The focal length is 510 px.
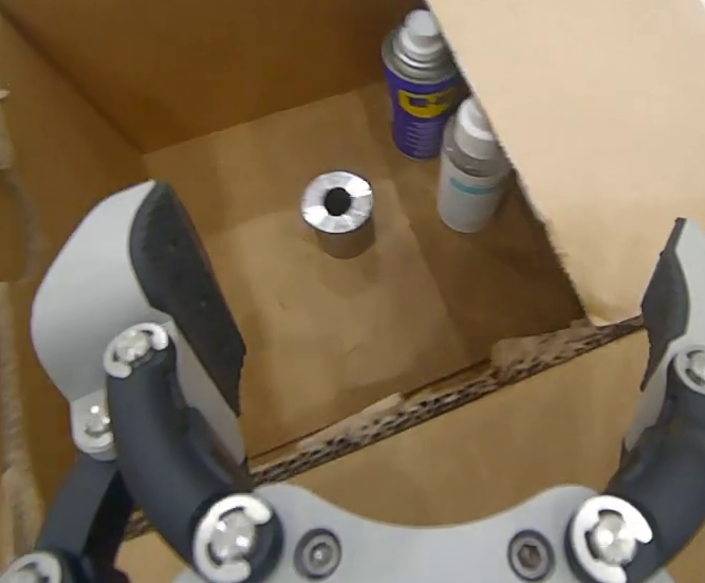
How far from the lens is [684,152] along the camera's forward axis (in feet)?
0.553

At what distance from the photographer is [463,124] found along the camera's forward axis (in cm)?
22.6

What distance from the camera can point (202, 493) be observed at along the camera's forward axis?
2.99 inches

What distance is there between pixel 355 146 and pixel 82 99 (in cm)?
17.0

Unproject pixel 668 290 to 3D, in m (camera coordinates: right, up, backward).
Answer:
(0.065, -0.001, -0.098)

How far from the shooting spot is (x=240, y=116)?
13.99 inches

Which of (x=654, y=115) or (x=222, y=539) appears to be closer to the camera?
(x=222, y=539)

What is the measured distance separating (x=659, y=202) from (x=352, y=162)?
0.222m

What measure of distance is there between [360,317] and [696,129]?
0.707 feet

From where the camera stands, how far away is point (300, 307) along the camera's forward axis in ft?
1.093

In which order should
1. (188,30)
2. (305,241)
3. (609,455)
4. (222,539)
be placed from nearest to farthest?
(222,539)
(609,455)
(188,30)
(305,241)

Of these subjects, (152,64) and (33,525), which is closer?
(33,525)

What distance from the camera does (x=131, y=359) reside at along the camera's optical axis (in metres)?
0.088

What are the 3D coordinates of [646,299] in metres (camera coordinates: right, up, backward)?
(0.067, -0.003, -0.111)

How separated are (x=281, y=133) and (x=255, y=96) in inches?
1.26

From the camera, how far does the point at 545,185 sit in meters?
0.169

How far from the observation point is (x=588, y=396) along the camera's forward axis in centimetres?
15.2

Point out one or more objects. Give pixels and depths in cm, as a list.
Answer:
- short metal cylinder [336, 208]: 30.4 cm
- blue spray can [419, 90]: 26.4 cm
- small pale bottle [471, 169]: 24.5 cm
